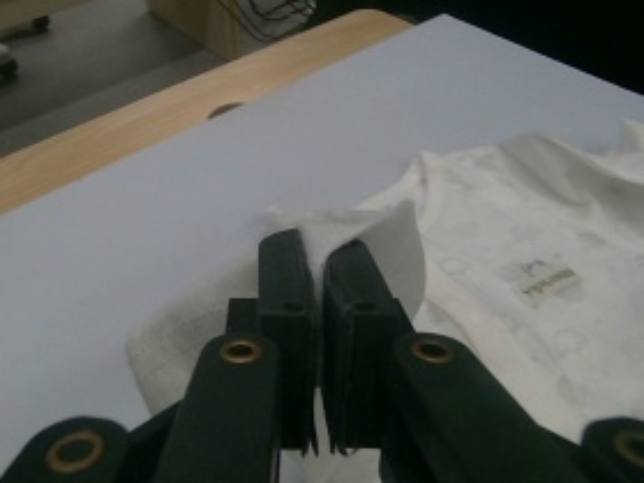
For this image, determine the depth of the spot at pixel (63, 38).
about 1.713 meters
Which of these is closer to the viewer: the spot at pixel (285, 257) or the spot at pixel (529, 234)?
the spot at pixel (285, 257)
Range to the spot at pixel (552, 98)?
about 0.426 meters
Which has the lower depth value, the spot at pixel (21, 382) or the spot at pixel (566, 250)?
the spot at pixel (21, 382)
Can you estimate how far the spot at pixel (63, 38) is from the spot at pixel (552, 98)?
about 1.823 meters
Distance, the spot at pixel (285, 257) to the spot at pixel (21, 382)?
about 0.209 meters
Between the spot at pixel (278, 56) and the spot at pixel (566, 250), how far is it?
about 0.328 meters
What's the camera depth reading for the spot at pixel (278, 56)?
about 0.502 meters
